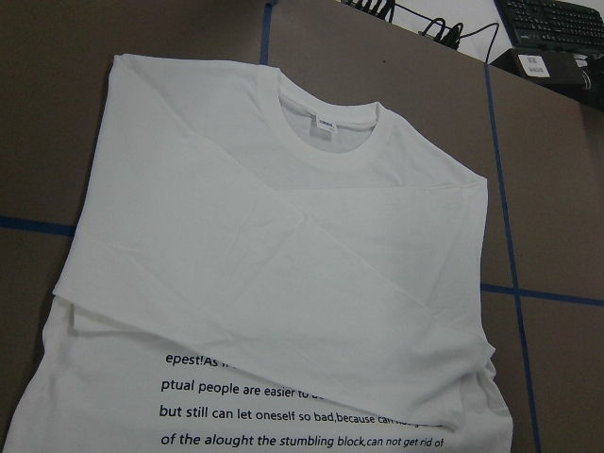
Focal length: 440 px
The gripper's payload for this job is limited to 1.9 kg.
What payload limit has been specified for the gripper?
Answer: 1.9 kg
Report the depth value at the surface at <360, 275>. Give it in centimetres.
Answer: Approximately 51.6 cm.
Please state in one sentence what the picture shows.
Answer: The picture shows a white, partly folded T-shirt with black printed text, lying on a brown surface marked with blue lines.
Kindly provide the distance between the folded sleeves at <283, 264> and the surface at <360, 275>. Give it in centimetres.
Answer: Approximately 9.8 cm.
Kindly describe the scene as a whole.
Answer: A white short-sleeved garment with lines of black lettering lies on a brown surface crossed by blue lines, with its upper fabric folded over its front. Dark cables are visible along the top edge, and a black keyboard is partly visible in the upper right corner.
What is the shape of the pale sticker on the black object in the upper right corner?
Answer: The sticker is rectangular.
